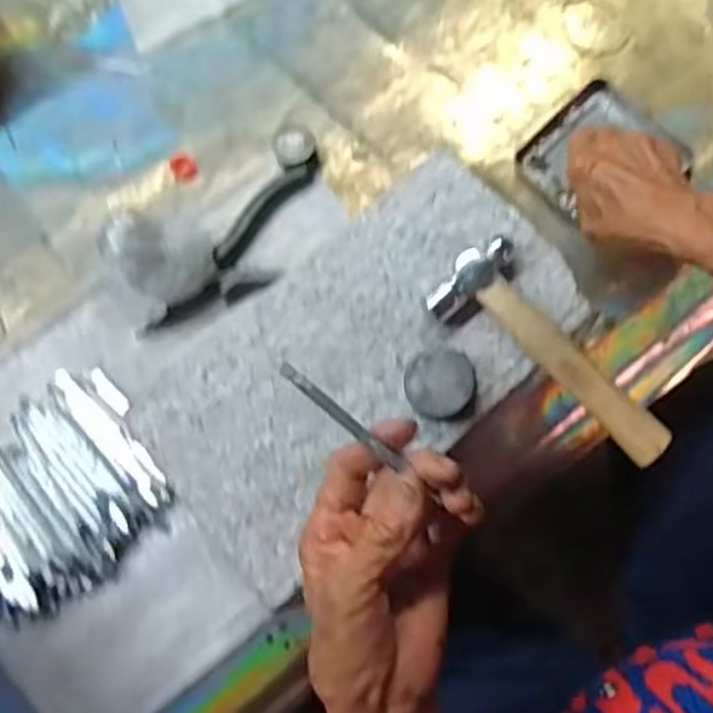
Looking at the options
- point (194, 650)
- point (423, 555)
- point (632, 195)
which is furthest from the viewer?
point (194, 650)

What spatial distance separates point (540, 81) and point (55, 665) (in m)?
0.51

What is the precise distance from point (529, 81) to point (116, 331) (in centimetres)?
34.3

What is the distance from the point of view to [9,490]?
51.1 centimetres

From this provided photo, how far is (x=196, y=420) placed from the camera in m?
0.44

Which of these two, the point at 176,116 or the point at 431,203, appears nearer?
the point at 431,203

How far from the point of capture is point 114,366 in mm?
538

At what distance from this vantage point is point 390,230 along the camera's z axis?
1.449 ft

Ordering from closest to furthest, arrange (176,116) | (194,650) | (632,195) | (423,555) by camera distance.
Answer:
1. (423,555)
2. (632,195)
3. (194,650)
4. (176,116)

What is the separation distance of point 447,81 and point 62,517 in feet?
1.29

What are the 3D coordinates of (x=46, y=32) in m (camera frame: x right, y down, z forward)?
(-0.227, -0.251, 0.617)

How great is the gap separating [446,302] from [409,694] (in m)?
0.20

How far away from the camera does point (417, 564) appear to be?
0.35 metres

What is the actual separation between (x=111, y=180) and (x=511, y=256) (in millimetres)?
317

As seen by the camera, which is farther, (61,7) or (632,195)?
(61,7)

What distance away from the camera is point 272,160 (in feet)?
1.81

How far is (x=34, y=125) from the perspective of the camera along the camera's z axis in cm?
60.2

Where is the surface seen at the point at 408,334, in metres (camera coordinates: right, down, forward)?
(0.034, -0.013, 0.423)

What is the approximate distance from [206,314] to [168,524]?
0.14 metres

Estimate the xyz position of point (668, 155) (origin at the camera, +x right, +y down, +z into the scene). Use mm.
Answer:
(198, -127, 433)

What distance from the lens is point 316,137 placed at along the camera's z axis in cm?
55.2

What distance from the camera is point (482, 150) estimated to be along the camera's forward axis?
0.53 metres

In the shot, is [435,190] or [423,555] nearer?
[423,555]
